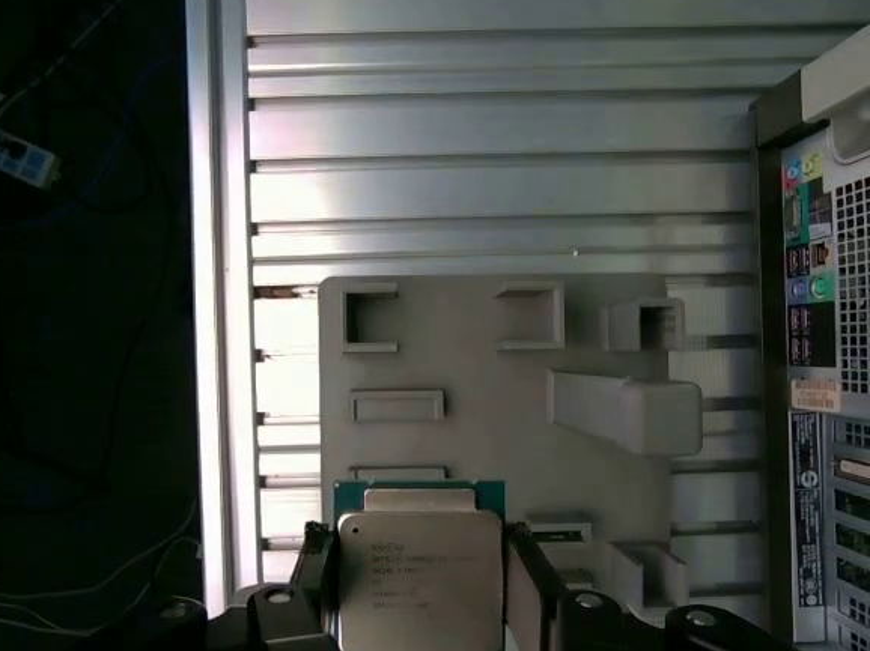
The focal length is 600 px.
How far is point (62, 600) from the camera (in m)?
1.207
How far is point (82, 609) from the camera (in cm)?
120.7
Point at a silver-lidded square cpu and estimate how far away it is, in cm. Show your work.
Position in the image: (420, 588)
Opposite edges: (340, 574), (501, 574)
Size in pixels = 501 - 340 = 161 px
Real size: about 4.1 cm
Distance = focal length * real size / size in pixels = 600 * 4.1 / 161 = 15.3 cm
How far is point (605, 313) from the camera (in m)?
0.365
